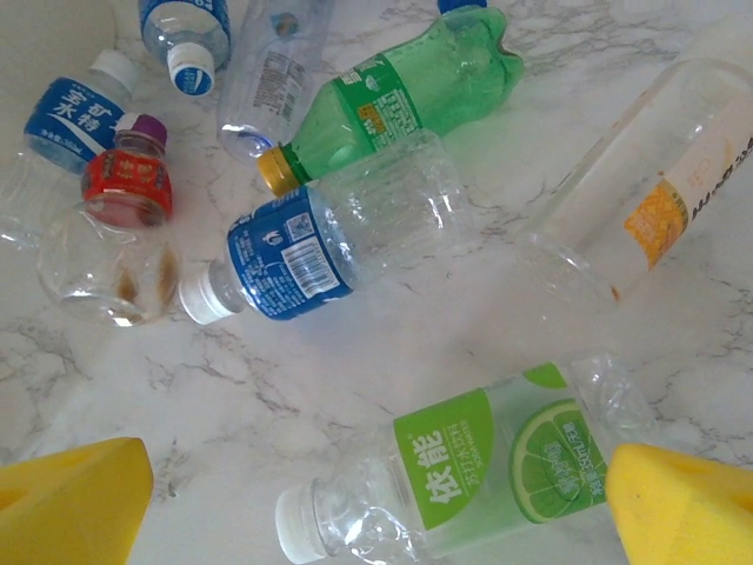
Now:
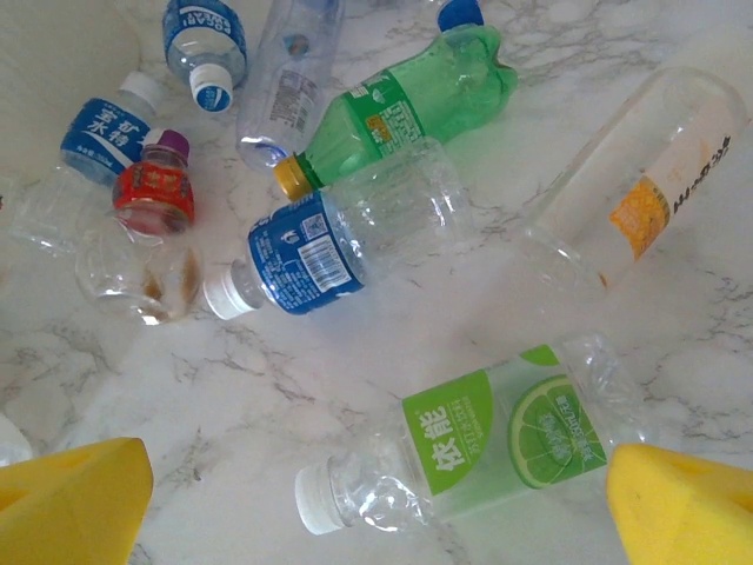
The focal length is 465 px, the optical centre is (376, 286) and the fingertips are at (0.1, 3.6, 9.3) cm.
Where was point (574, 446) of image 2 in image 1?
[583, 479]
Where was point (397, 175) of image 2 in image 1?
[391, 172]
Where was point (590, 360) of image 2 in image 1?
[596, 378]
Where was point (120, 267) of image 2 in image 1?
[89, 265]
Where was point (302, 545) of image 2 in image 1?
out of view
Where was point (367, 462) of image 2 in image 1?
[355, 489]
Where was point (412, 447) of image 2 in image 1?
[403, 475]
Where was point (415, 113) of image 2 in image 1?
[412, 103]
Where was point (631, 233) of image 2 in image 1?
[646, 242]
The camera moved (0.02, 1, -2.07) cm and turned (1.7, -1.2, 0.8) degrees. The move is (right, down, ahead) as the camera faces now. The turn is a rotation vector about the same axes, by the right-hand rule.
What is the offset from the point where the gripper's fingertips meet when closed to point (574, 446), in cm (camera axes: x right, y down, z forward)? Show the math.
Match in image 1: (583, 479)
Lens distortion: small
Without the rotation = (583, 479) rotated by (-1.7, 1.2, -0.8) degrees = (600, 494)
Disparity in y = 494 − 446 = 48 px
Pixels from centre = 494 − 286 = 208 px
Depth = (focal length × move down − pixels from centre × move ahead) ÷ disparity = (465 × 1 − 208 × (-2.07)) ÷ 48 = (465 − (-430.56)) ÷ 48 = 895.56 ÷ 48 = 18.7 cm
Right of the camera ≈ 8.1 cm
Down from the camera ≈ 6.5 cm
Offset = (right, down, depth) − fingertips = (8.1, 6.5, 18.7) − (0.1, 3.6, 9.3) = (8.0, 2.9, 9.4) cm
Would closing now pinch that exact spot? no
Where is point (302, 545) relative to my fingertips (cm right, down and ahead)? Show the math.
Match in image 1: out of view, so can't triangulate
Depth ≈ 25.0 cm
Right of the camera ≈ -4.0 cm
Down from the camera ≈ 14.1 cm
Offset = (right, down, depth) − fingertips = (-4.0, 14.1, 25.0) − (0.1, 3.6, 9.3) = (-4.1, 10.5, 15.7) cm
Would closing now pinch that exact spot? no
